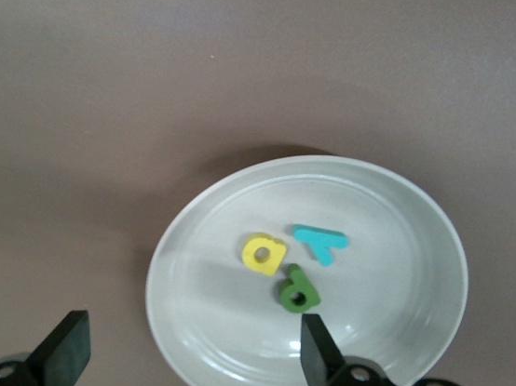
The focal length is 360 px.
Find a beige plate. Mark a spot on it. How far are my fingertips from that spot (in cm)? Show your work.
Where the fingertips would meet: pixel (198, 321), depth ≈ 16.4 cm
Beige plate: pixel (387, 310), depth ≈ 24.6 cm
Forward = object depth - fingertip depth = 24.6 - 16.4 = 8.2 cm
Right of the fingertips ≈ 12.5 cm
Down from the fingertips ≈ 2.3 cm
Total distance = √(forward² + right² + down²) = √(8.2² + 12.5² + 2.3²) = 15.1 cm
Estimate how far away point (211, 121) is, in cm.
21.4
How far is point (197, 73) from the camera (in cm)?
20.5
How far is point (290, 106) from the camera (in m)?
0.210
